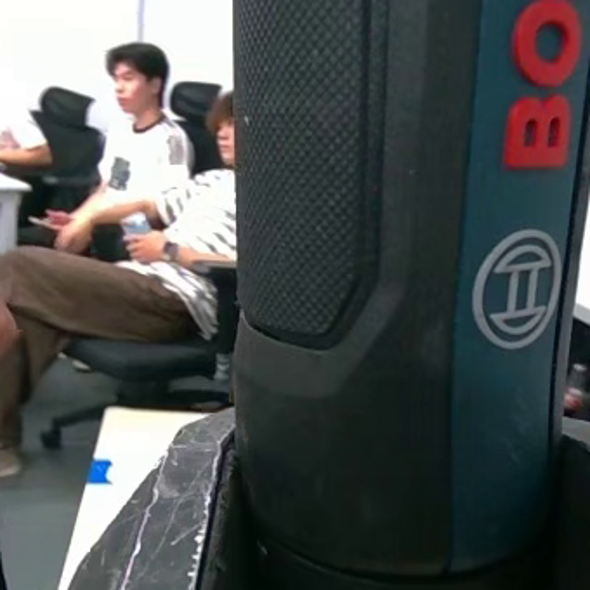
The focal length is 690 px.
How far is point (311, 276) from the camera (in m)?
0.063
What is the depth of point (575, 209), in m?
0.064
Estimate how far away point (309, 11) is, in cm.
5.8
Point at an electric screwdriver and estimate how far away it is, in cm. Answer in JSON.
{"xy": [419, 80], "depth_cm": 5.5}
